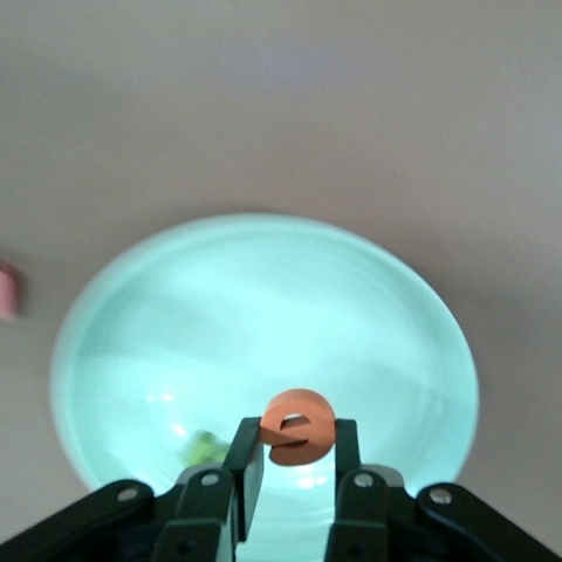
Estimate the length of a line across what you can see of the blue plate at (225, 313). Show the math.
Actual size ≈ 20.7 cm
Edges: (54, 356), (468, 352)
Size in pixels = √((468 − 54)² + (356 − 352)²) = 414 px
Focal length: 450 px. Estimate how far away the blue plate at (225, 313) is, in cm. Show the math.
Distance from the camera = focal length × actual size / size in pixels = 450 × 20.7 / 414 = 22.5 cm
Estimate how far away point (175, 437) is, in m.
0.241
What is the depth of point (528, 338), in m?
0.232
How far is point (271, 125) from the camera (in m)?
0.195
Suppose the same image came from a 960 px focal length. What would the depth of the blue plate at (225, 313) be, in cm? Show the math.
Distance from the camera = focal length × actual size / size in pixels = 960 × 20.7 / 414 = 48.0 cm
